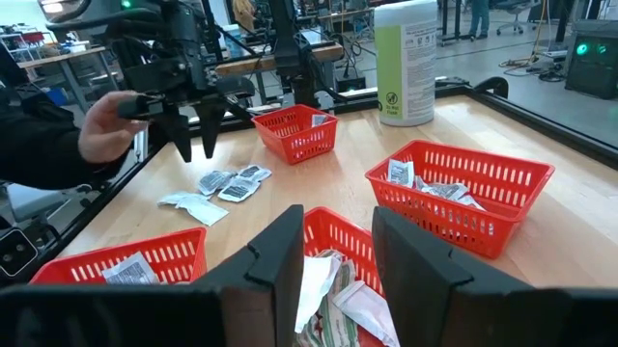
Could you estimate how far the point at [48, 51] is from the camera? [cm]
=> 308.7 centimeters
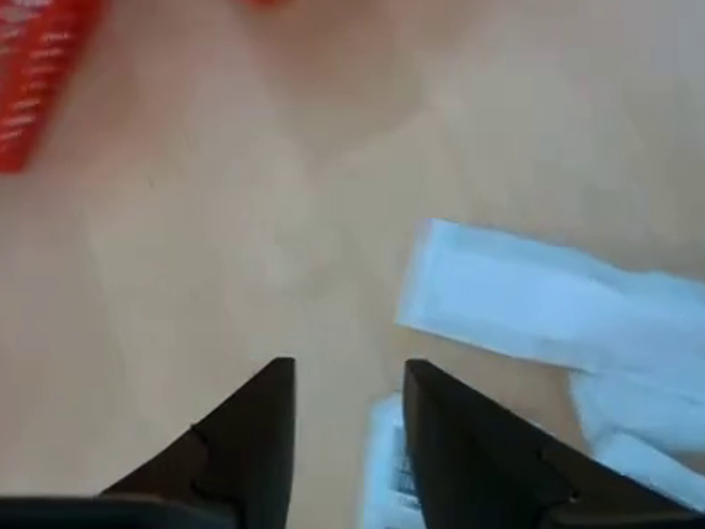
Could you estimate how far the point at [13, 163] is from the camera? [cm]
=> 23.0 centimeters
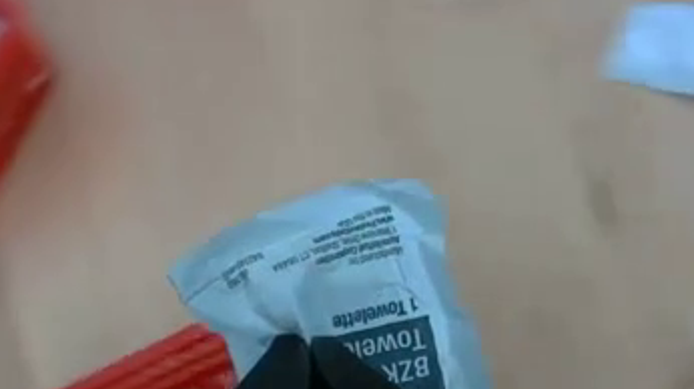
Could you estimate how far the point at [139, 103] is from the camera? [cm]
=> 28.3 centimeters
